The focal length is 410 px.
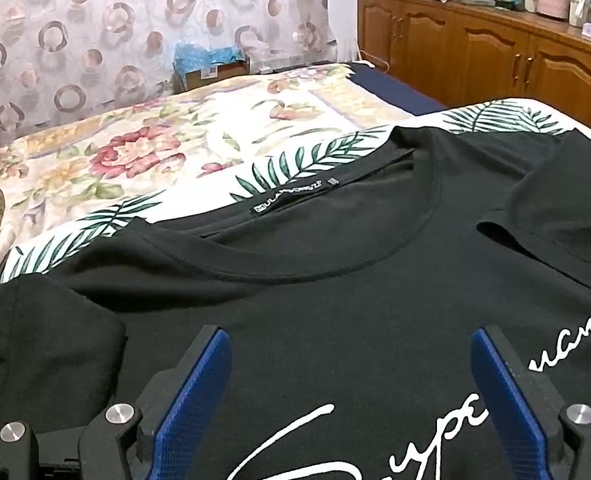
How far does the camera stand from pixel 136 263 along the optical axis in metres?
0.212

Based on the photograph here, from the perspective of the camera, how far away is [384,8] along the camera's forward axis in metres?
1.693

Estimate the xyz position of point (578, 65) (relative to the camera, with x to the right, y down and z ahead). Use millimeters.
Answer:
(859, -547, 950)

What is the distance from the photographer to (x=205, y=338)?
0.363 feet

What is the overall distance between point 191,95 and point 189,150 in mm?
382

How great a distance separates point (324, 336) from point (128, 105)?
1.840m

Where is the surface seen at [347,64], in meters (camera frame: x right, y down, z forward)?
(0.176, -0.631, 1.363)

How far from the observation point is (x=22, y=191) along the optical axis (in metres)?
0.844

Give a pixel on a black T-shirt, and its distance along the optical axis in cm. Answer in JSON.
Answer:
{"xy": [360, 288], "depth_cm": 20.5}

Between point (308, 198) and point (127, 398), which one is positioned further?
point (308, 198)

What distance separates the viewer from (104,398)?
0.514 ft

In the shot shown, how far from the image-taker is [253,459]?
0.141m

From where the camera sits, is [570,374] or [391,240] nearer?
[570,374]

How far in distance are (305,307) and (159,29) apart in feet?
5.886

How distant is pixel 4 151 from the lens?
3.338 ft

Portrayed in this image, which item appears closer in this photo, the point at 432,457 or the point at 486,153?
the point at 432,457

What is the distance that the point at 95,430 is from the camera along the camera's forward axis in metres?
0.070

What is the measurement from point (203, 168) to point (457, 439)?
806mm

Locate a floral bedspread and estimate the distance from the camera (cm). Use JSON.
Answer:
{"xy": [129, 157], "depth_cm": 93.5}
